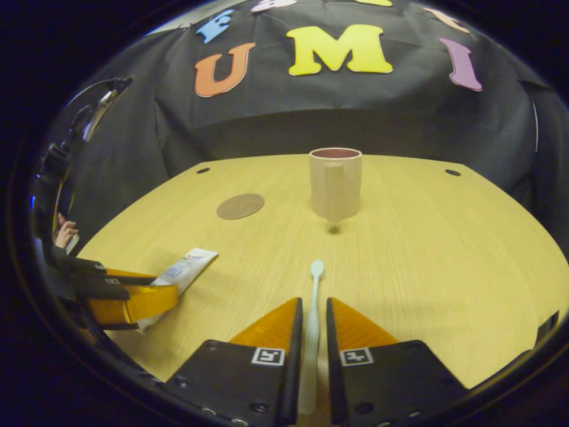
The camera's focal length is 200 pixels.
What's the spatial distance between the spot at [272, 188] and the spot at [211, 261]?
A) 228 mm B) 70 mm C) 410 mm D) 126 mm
A
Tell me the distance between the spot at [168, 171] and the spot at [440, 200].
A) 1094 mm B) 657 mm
A
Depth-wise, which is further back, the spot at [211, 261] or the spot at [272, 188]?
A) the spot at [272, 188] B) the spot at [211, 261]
A
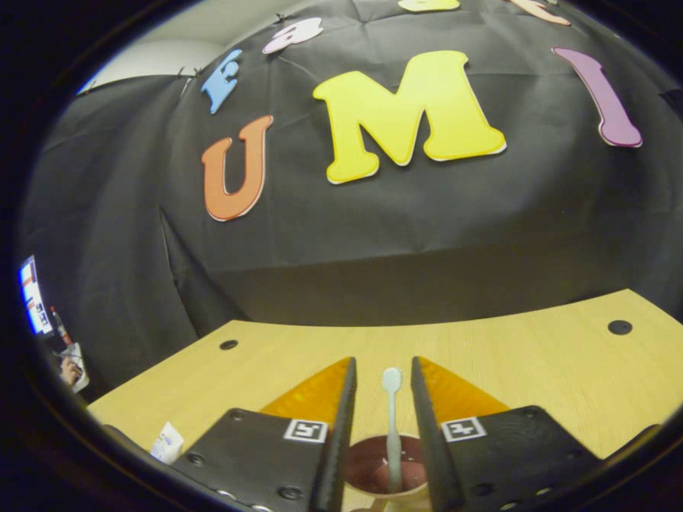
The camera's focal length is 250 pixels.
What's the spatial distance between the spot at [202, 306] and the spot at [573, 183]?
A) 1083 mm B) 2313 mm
A
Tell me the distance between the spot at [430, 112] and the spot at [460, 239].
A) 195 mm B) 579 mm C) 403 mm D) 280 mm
D
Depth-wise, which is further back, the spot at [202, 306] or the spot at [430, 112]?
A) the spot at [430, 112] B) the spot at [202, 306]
B
